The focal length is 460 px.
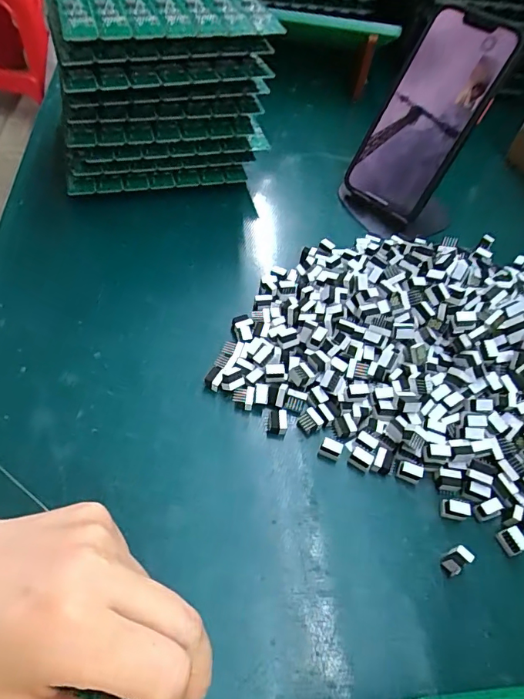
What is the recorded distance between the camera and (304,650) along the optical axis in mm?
217

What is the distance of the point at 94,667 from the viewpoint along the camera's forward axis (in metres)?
0.140

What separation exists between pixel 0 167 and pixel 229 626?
159.3 cm

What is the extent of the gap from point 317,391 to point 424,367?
0.224 feet

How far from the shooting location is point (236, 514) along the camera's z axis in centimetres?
25.0

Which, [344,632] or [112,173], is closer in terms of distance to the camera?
[344,632]

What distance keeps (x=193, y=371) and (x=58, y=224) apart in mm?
179

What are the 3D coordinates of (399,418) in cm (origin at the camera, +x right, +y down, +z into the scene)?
(8.2, 4.1, 27.8)

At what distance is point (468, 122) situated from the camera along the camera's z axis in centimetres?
37.0

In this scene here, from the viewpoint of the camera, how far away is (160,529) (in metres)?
0.244

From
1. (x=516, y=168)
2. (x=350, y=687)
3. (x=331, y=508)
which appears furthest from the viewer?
(x=516, y=168)

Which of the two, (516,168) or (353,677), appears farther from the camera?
(516,168)

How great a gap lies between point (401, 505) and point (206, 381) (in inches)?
5.39

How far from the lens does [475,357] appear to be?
298mm

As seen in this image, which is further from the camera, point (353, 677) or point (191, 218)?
point (191, 218)

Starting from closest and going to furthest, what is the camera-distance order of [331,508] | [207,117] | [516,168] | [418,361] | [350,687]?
1. [350,687]
2. [331,508]
3. [418,361]
4. [207,117]
5. [516,168]

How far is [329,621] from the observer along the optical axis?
0.226 meters

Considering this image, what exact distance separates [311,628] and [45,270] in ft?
0.961

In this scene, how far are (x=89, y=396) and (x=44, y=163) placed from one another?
237 millimetres

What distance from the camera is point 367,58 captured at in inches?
22.69

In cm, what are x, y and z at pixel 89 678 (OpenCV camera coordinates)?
(-5.4, 10.3, 14.2)

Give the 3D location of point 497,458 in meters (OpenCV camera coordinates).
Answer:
(0.135, 0.063, 0.268)

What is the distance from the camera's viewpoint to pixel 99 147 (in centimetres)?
35.4
